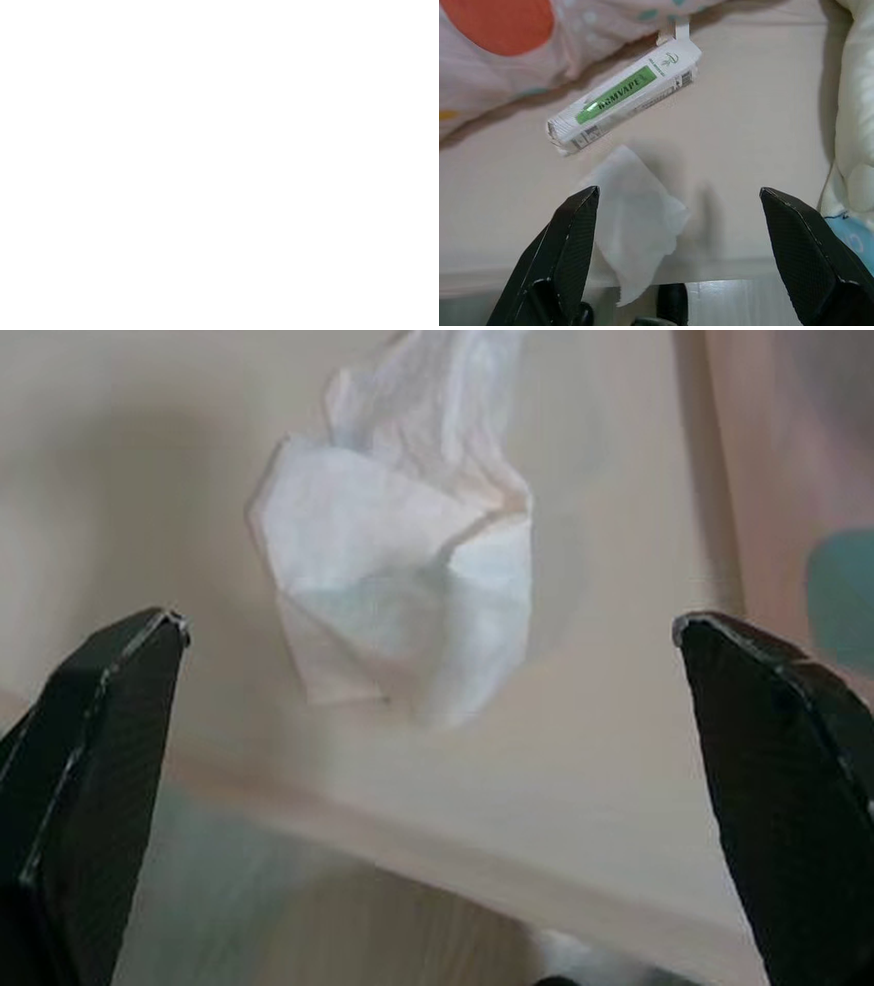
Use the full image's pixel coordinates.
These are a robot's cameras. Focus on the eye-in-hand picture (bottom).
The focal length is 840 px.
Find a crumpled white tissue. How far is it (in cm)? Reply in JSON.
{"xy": [404, 568], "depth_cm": 26.3}
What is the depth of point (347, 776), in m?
0.253
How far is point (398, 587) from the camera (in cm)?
26.1
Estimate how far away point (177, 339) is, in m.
0.308
